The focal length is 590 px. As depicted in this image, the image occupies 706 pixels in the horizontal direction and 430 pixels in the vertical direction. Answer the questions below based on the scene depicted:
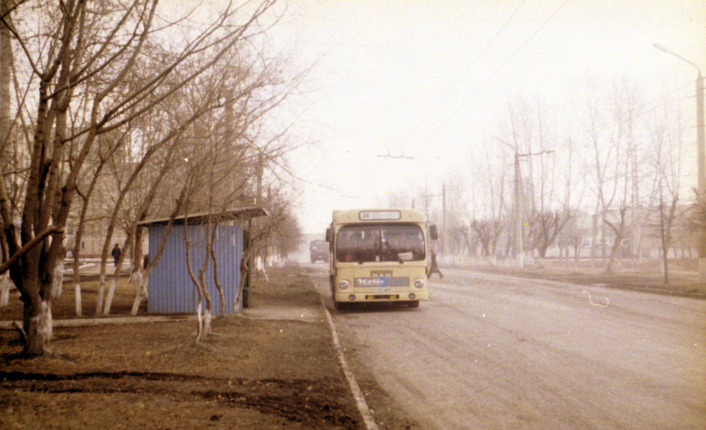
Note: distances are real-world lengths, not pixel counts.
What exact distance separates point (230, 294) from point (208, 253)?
17.8ft

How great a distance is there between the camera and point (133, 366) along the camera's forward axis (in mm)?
7289

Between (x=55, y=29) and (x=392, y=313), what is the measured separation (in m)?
10.4

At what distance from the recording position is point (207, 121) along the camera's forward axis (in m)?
9.99

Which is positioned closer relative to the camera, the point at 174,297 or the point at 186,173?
the point at 186,173

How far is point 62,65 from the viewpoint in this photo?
7.55m

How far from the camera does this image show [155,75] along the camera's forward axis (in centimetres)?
780

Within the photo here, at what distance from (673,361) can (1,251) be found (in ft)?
34.3

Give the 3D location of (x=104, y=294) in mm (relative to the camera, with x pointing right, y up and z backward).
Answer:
(-7922, -2534, -18661)

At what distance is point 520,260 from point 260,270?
18.8m

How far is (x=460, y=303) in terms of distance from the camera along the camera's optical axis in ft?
57.9

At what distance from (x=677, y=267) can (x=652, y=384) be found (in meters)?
47.7

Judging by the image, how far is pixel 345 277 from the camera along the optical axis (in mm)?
15998

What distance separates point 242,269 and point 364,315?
3.98 meters

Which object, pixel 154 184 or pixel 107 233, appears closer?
pixel 154 184

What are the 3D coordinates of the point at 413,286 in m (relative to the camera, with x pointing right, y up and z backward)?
(1.67, -1.96, -16.03)

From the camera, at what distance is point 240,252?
15010mm

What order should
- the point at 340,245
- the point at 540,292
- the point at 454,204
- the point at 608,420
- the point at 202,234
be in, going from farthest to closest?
the point at 454,204
the point at 540,292
the point at 340,245
the point at 202,234
the point at 608,420

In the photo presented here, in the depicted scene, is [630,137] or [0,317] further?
[630,137]

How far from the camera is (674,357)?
813cm

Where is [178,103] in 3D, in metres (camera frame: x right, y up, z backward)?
(-2.95, 1.88, -9.90)

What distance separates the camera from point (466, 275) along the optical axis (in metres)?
37.2

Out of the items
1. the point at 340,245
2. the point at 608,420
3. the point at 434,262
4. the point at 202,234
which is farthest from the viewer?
the point at 434,262
